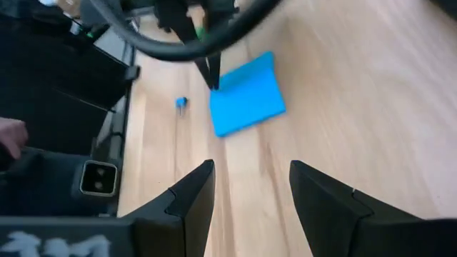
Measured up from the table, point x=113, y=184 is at 1.5 cm.
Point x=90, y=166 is 4.7 cm above the table.
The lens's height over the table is 18.0 cm.
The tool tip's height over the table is 8.6 cm.
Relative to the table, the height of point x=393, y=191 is 0.0 cm.
